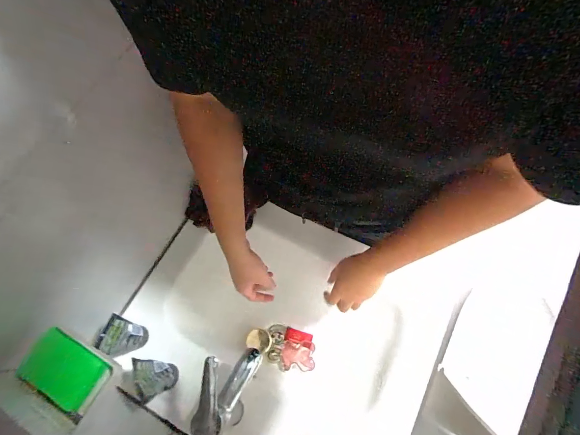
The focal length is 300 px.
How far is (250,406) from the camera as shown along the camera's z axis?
62.7 cm

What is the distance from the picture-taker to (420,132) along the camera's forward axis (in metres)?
0.366

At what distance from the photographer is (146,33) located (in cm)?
31.6

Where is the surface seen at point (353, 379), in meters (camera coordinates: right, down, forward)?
(0.132, 0.338, 0.635)

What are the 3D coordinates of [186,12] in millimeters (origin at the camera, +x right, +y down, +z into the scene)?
(-111, -220, 327)

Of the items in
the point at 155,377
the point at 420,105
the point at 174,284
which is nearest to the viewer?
the point at 420,105

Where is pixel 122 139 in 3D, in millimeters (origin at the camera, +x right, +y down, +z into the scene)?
(-295, -136, 534)

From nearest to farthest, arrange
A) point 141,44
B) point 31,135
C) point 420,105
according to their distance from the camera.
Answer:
1. point 141,44
2. point 420,105
3. point 31,135

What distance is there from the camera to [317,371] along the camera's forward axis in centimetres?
68.1

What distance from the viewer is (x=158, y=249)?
0.669 m

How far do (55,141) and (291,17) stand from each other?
385mm

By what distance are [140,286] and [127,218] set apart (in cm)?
16.8

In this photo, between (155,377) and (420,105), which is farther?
(155,377)

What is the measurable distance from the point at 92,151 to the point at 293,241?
433 millimetres

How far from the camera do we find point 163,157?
0.619m

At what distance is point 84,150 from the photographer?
0.502 m

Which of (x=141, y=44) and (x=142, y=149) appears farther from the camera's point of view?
(x=142, y=149)

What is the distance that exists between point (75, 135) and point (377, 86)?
455 millimetres

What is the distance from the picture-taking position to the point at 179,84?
1.192 feet

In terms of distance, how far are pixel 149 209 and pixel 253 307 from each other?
0.331 metres

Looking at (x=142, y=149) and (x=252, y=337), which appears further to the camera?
(x=252, y=337)

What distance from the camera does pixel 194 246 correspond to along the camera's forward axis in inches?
28.00

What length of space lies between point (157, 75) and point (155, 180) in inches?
12.33
